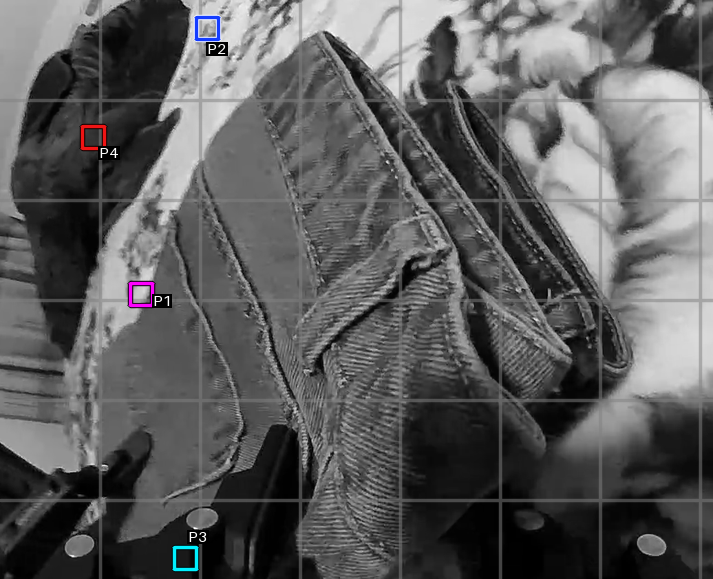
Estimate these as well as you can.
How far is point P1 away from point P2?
approximately 71.8 cm
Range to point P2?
approximately 89.7 cm
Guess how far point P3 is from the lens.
approximately 6.0 cm
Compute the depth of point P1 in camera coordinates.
approximately 66.3 cm
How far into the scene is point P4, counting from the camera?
approximately 91.1 cm
